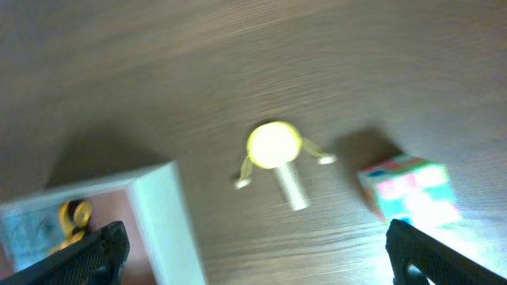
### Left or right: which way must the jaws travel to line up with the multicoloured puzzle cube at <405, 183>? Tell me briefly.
Right.

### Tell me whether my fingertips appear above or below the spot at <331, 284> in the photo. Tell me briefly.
The fingertips appear above the spot at <331, 284> in the photo.

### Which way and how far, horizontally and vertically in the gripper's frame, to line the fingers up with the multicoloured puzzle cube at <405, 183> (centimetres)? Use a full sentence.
The gripper should go 14.3 cm to the right and 6.2 cm down.

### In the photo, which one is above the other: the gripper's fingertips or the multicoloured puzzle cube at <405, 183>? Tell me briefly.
The multicoloured puzzle cube at <405, 183> appears above the gripper's fingertips in the photo.

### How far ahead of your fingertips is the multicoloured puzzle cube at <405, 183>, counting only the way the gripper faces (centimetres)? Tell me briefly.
Looks like 12.9 cm.

